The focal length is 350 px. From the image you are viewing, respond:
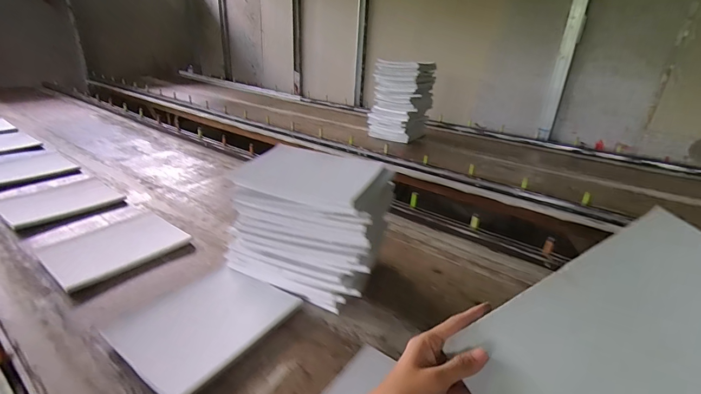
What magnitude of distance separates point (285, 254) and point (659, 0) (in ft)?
7.13

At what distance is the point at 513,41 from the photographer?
2115mm

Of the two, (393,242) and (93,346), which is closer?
(93,346)

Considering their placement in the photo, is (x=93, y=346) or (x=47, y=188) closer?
(x=93, y=346)

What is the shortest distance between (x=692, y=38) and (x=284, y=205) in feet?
7.11

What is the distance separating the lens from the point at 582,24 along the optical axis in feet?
6.21

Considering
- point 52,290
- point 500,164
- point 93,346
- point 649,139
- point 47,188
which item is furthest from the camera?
point 649,139

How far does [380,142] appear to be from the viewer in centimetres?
189.0

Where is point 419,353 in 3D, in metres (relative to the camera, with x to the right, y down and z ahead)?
(0.060, 0.137, 0.305)

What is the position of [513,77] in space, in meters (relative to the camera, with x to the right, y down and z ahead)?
(1.008, -0.743, 2.169)

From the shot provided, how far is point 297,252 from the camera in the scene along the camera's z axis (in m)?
0.70

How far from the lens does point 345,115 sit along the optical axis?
250.3 cm

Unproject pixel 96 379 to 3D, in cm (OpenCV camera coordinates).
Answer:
(-40.3, 29.0, 55.7)

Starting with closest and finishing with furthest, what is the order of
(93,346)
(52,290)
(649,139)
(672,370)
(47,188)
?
(672,370) < (93,346) < (52,290) < (47,188) < (649,139)

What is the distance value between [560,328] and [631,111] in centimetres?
213.4

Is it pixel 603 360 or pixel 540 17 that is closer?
pixel 603 360

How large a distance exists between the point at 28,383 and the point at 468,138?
2.01 metres

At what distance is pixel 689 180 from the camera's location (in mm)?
1525

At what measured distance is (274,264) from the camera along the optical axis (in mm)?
727

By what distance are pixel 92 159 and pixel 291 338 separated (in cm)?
126.9

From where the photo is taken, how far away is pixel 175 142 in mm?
1704

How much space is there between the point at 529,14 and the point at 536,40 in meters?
0.15

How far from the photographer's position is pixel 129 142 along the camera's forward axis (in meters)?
1.64
